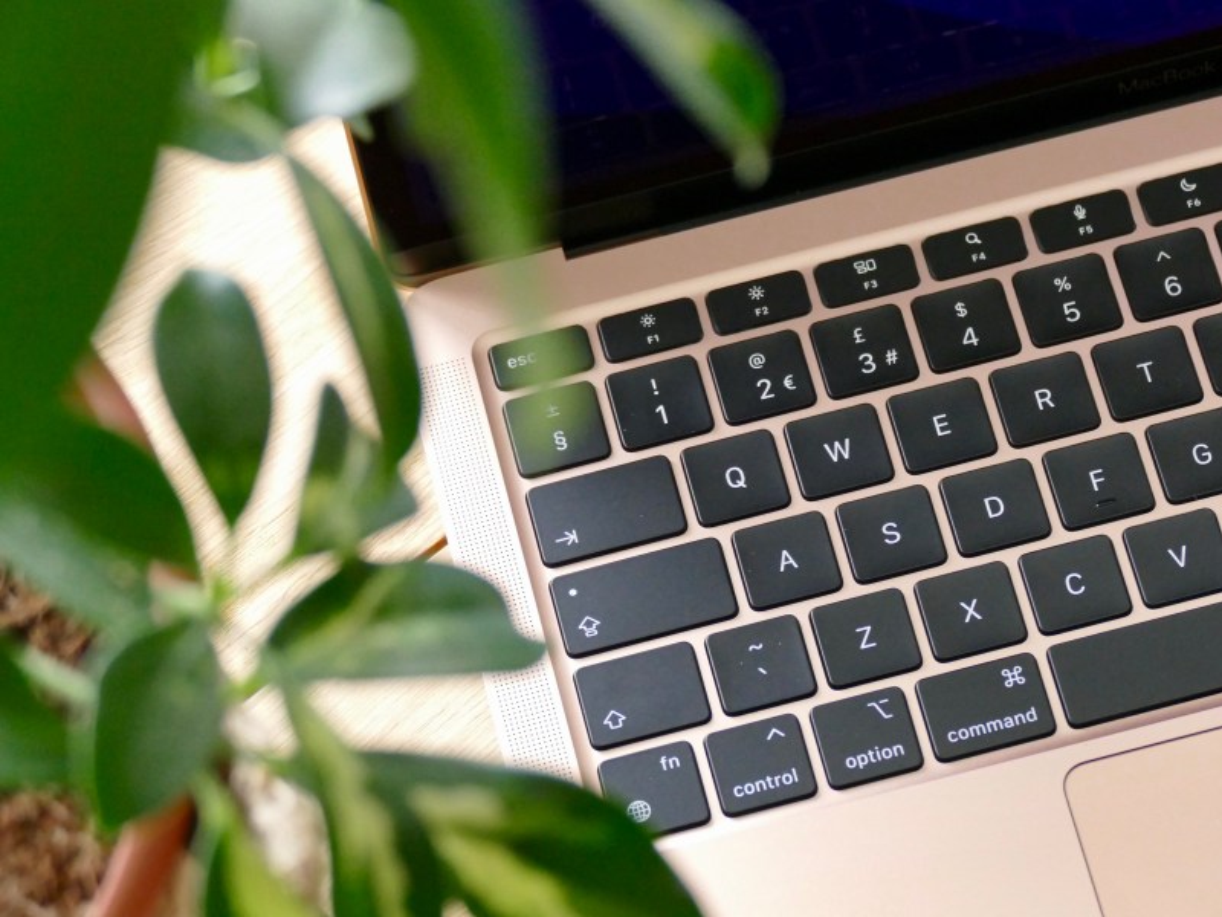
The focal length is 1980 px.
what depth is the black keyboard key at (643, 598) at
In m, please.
0.37

